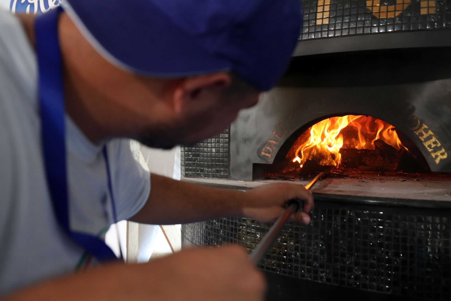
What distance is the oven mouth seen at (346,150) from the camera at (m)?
around 1.594 metres
